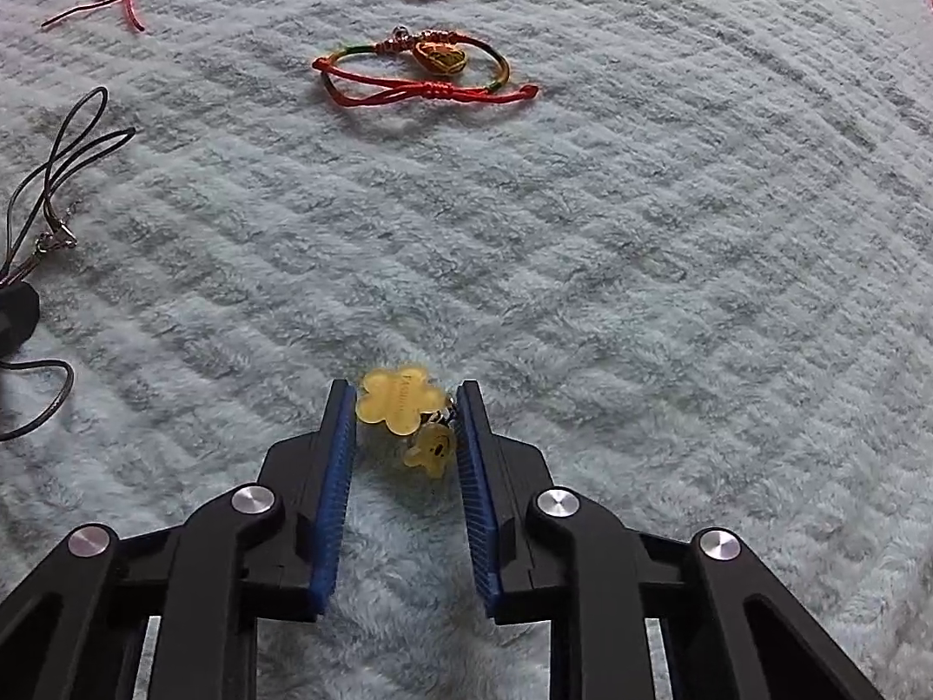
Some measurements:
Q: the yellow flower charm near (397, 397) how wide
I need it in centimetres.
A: ~2 cm.
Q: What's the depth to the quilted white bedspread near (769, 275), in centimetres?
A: ~15 cm.
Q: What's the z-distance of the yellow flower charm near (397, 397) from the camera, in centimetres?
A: ~12 cm.
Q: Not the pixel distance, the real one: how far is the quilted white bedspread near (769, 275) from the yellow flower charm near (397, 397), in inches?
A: ~5 in.
